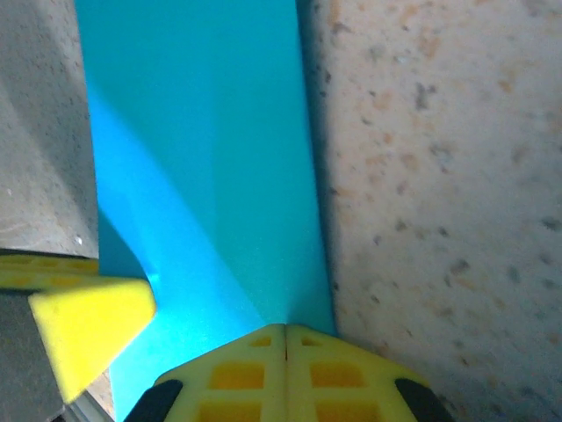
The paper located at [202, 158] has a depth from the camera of 0.10 m.
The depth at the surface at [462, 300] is 0.06 m.
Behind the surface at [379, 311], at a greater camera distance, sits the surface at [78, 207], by 0.11 m.
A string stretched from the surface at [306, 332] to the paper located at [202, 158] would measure 0.06 m.
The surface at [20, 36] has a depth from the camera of 0.20 m.
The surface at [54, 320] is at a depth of 0.10 m.
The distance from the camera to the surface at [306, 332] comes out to 0.08 m.
